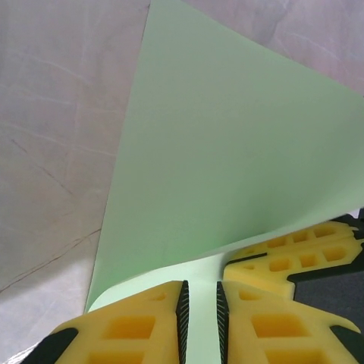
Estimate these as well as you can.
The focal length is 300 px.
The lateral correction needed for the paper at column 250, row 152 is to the right.
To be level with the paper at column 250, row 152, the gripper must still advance 4.9 cm.
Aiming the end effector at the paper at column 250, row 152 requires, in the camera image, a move up.
